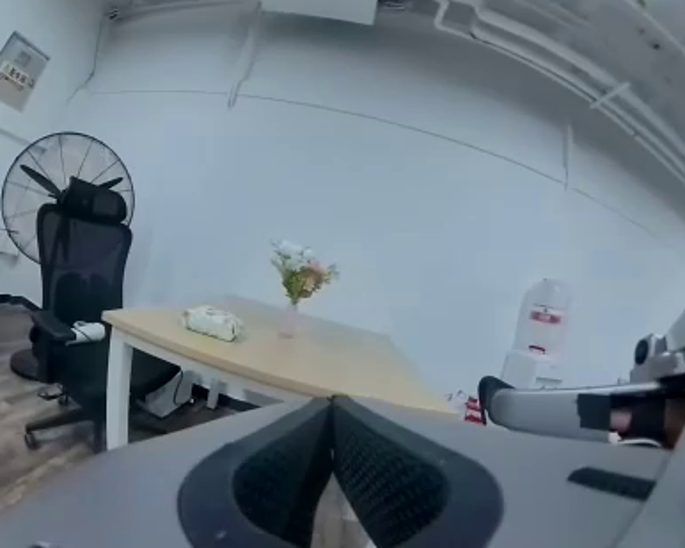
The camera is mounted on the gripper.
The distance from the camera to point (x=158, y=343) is 0.60 metres.
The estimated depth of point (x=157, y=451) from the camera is 0.06 metres.
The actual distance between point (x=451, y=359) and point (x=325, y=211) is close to 1.24 metres.
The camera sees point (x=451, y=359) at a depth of 1.62 metres.
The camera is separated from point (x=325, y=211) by 1.64 metres.
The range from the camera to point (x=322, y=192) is 1.64 metres.
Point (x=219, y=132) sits 1.64 metres from the camera.
